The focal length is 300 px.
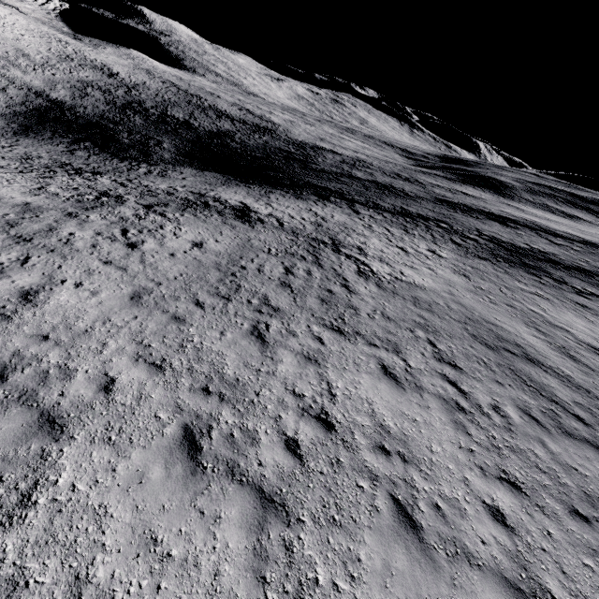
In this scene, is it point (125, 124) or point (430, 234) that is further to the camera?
point (125, 124)

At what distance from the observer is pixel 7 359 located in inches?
250

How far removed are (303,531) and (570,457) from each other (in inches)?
290

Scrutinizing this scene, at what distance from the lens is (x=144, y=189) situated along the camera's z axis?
2703cm

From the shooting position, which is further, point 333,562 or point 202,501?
point 202,501

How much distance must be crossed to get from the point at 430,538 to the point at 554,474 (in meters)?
4.17

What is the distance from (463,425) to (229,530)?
6.19 metres

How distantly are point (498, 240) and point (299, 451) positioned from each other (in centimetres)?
3408

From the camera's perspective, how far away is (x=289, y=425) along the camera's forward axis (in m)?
6.50

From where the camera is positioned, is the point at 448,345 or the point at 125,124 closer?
the point at 448,345

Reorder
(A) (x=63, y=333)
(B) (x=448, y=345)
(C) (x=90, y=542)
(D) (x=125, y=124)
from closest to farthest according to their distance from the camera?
(C) (x=90, y=542) → (A) (x=63, y=333) → (B) (x=448, y=345) → (D) (x=125, y=124)

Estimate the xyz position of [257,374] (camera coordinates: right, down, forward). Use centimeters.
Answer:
(-107, 193, 767)

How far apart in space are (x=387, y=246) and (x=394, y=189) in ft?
103

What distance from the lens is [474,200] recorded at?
176 feet

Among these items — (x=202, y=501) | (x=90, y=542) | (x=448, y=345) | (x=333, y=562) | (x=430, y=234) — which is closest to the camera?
(x=90, y=542)

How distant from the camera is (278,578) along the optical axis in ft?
13.7

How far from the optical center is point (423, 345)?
10.9 meters

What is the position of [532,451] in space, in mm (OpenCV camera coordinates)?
(5788, 3785, 7453)

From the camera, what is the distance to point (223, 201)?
27.3m

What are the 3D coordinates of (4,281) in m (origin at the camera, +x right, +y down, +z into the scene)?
(-8.69, -0.54, 8.81)

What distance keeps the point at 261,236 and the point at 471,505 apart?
1651 cm

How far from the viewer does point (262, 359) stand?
8.24 metres

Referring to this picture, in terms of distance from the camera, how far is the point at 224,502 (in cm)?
487
